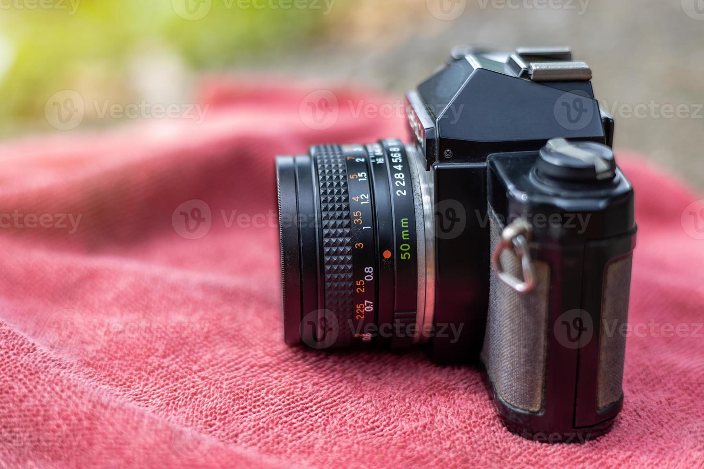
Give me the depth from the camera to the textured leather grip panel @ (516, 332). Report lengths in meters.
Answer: 0.297 m
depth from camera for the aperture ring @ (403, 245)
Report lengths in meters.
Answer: 0.318 m
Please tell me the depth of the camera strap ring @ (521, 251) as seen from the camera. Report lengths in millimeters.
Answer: 281 mm
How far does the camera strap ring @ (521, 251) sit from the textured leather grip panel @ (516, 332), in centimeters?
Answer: 2.8 cm
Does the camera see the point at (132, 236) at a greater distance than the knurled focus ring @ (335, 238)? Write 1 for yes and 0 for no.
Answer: 1
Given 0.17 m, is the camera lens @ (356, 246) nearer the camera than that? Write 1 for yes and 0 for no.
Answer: 0
